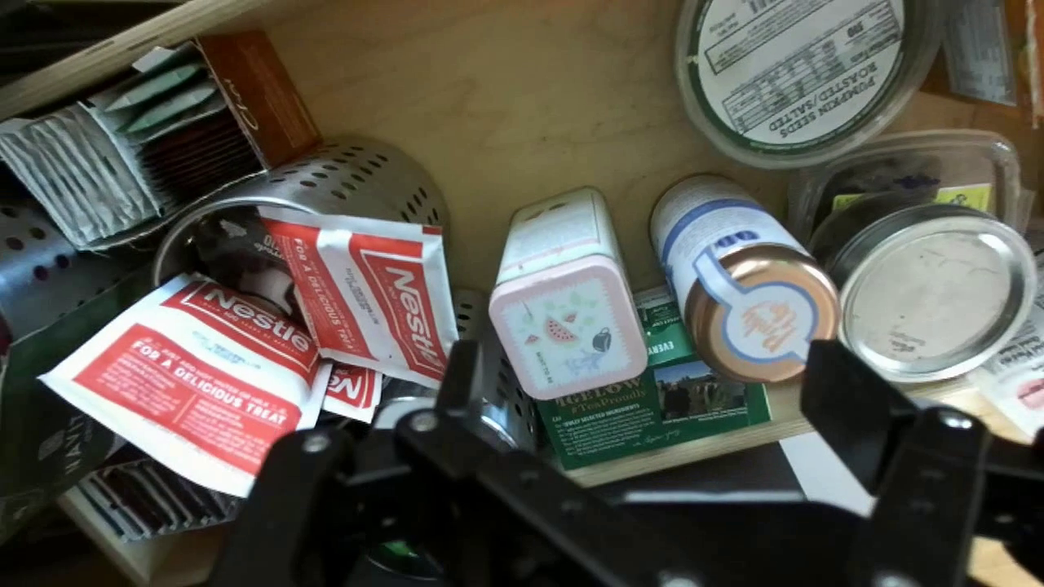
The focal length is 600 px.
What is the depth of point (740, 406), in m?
0.344
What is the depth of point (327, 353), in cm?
30.3
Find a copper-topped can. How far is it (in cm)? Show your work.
Position in the image: (755, 292)
Opposite edges: (687, 326), (786, 231)
Apparent size = √((786 - 687)² + (326 - 231)²) = 137 px
Real size ≈ 6.4 cm
Depth = focal length · real size / apparent size = 600 · 6.4 / 137 = 28.0 cm
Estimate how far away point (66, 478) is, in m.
0.320
